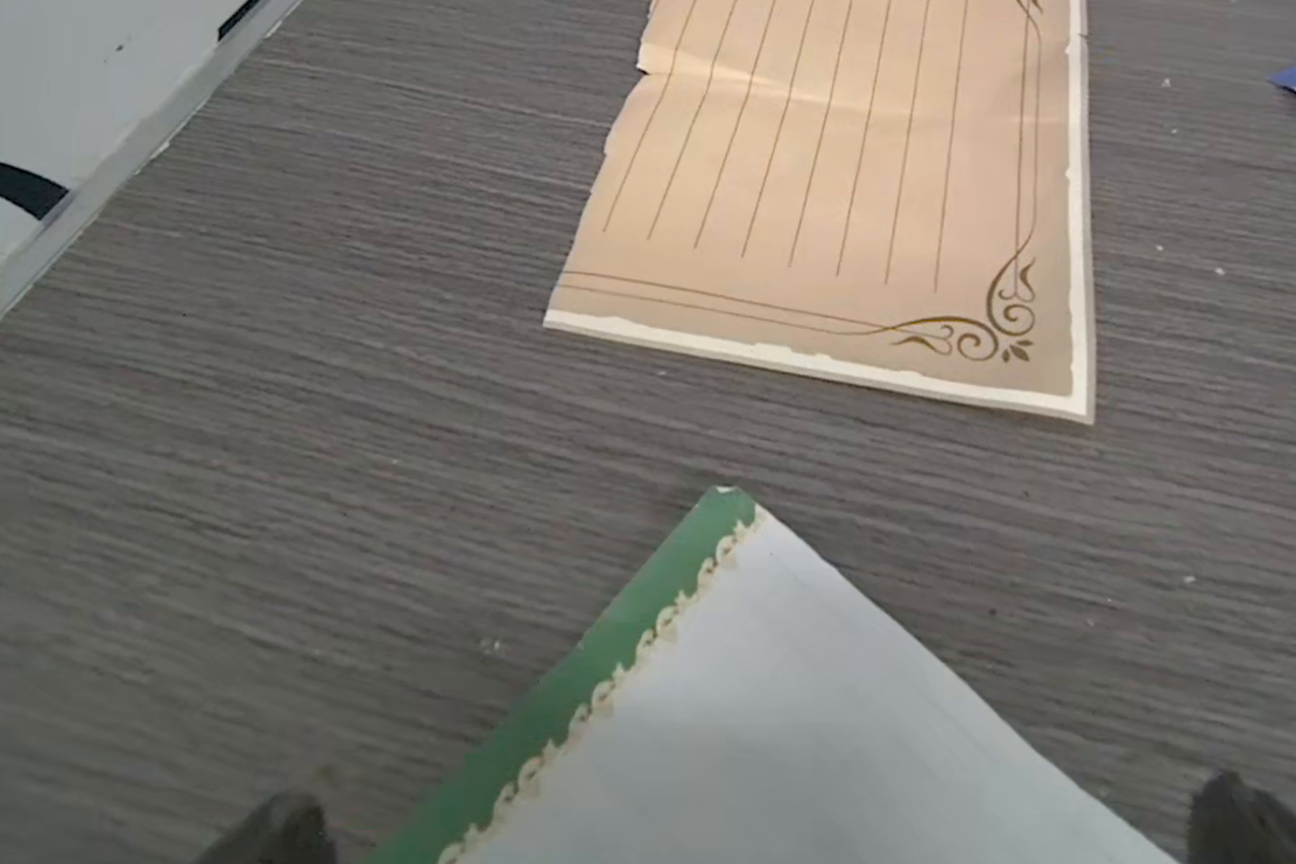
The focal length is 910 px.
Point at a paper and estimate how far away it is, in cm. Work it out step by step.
Position in the image: (839, 198)
Edges: (626, 101), (1085, 181)
Apparent span = sqrt((1085 - 626)^2 + (181 - 101)^2) = 466 px
Actual span: about 12.8 cm
Distance = focal length * actual span / apparent span = 910 * 12.8 / 466 = 25.0 cm
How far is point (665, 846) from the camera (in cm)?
14.3
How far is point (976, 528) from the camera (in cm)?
18.1
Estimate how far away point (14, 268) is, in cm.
27.5
